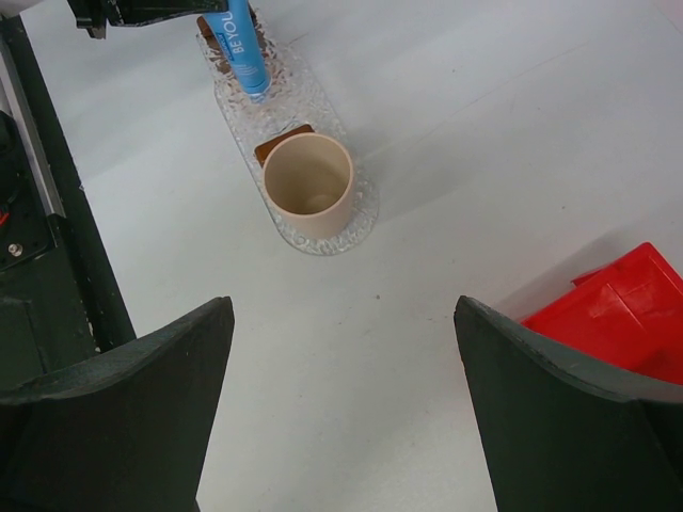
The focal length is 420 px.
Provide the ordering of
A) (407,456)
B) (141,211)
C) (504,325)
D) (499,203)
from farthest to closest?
(141,211) > (499,203) > (407,456) > (504,325)

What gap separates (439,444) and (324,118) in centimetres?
36.9

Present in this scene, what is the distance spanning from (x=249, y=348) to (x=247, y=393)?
44 millimetres

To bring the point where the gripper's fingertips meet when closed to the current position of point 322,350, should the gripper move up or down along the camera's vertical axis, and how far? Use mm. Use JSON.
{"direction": "down", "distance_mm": 76}

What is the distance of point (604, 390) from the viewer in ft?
0.22

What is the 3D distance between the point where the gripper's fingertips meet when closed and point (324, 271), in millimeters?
295

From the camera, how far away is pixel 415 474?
390 millimetres

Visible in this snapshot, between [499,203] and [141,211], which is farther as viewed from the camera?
[141,211]

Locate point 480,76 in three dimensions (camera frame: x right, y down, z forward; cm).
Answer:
(15.7, -21.3, 48.4)

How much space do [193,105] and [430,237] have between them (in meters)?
0.33

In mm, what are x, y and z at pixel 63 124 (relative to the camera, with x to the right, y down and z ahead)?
(-353, -168, 515)

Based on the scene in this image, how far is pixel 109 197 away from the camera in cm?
48.6

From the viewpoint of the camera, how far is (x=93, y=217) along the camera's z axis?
0.48 meters

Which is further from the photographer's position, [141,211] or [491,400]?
[141,211]

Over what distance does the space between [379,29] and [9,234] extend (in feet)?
1.64

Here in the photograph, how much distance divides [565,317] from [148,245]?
1.466 feet

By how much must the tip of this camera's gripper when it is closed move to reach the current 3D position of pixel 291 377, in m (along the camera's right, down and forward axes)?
(-0.054, 0.103, 0.271)

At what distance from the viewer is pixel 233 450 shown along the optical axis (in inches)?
16.06

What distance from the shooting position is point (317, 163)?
39.6 centimetres

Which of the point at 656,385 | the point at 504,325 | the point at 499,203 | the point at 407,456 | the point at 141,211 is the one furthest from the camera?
the point at 141,211

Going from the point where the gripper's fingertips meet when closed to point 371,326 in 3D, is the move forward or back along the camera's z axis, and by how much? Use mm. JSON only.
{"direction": "forward", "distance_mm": 277}

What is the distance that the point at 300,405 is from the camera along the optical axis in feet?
1.36

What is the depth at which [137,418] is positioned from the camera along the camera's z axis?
8.3 cm

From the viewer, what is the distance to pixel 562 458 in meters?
0.08

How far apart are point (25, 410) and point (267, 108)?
0.48 metres

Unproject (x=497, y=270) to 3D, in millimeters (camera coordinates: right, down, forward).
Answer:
(156, 12, 429)
